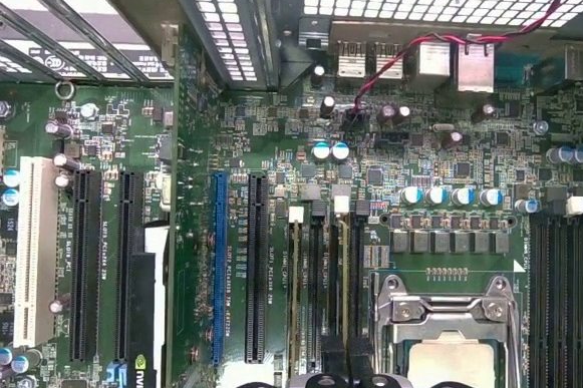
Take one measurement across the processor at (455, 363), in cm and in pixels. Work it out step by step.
Actual size: about 4.3 cm
Edge pixels: (408, 364), (494, 363)
Size in the image = sqrt((494 - 408)^2 + (364 - 363)^2) = 86 px
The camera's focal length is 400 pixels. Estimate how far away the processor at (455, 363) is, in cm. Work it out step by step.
Distance = focal length * actual size / size in the image = 400 * 4.3 / 86 = 20.0 cm
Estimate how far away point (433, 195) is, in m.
0.20
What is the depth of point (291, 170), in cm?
19.9
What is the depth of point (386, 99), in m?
0.20
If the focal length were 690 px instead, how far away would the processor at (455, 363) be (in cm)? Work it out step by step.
Distance = focal length * actual size / size in the image = 690 * 4.3 / 86 = 34.5 cm
